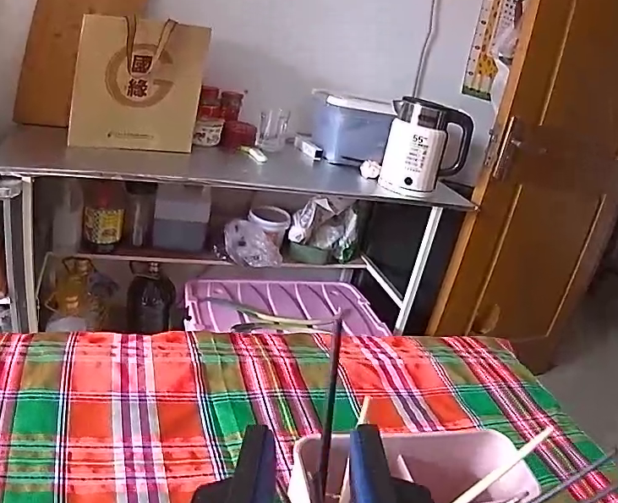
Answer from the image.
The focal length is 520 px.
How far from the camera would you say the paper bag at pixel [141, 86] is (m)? 1.147
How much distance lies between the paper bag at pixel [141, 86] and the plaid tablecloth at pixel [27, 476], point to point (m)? 0.995
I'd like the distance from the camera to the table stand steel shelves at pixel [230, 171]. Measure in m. 1.194
